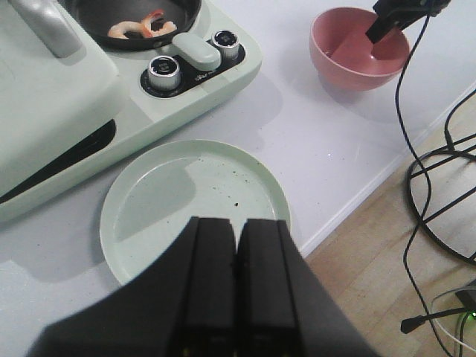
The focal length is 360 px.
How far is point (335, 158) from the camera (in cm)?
44.8
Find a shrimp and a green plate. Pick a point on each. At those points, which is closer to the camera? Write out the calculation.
Shrimp: pixel (139, 27), depth ≈ 43.7 cm
Green plate: pixel (157, 216), depth ≈ 37.2 cm
Comparison: 37.2 < 43.7
Closer to the camera: green plate
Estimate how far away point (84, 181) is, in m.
0.388
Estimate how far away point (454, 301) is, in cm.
118.5
